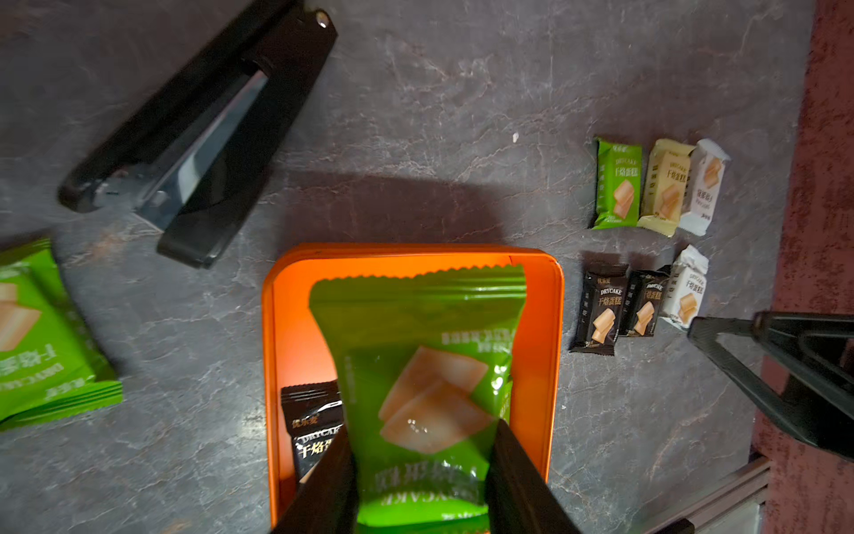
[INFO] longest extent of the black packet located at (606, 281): 3.2 in
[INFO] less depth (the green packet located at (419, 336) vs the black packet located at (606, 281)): the green packet
